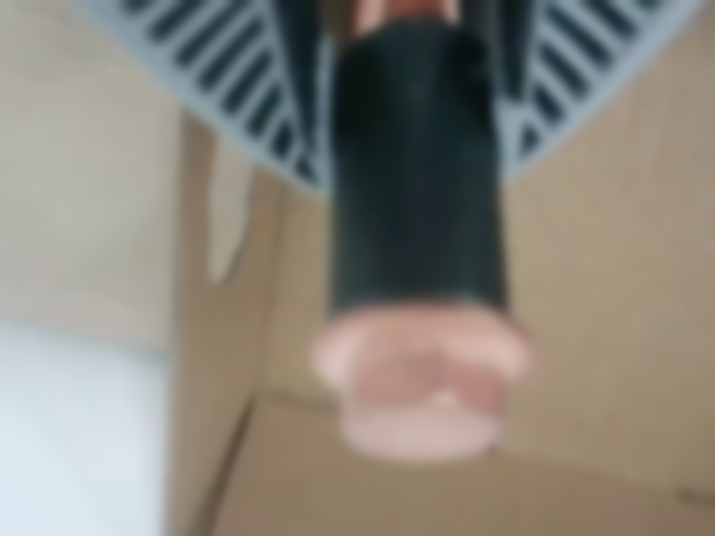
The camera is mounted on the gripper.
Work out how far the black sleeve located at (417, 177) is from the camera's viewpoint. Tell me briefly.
It's 99 millimeters away.
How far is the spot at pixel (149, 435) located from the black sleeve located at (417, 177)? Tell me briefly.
I'd say 158 millimeters.
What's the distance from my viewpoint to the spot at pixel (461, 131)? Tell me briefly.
About 105 millimeters from the camera.
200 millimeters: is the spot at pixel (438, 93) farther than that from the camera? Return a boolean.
False
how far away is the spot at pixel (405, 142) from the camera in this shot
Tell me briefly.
The camera is 102 millimeters from the spot at pixel (405, 142).
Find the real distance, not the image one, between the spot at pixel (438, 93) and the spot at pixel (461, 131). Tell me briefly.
Around 9 millimeters.
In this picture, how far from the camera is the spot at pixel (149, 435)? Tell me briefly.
About 200 millimeters from the camera.
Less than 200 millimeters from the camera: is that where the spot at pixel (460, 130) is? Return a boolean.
True
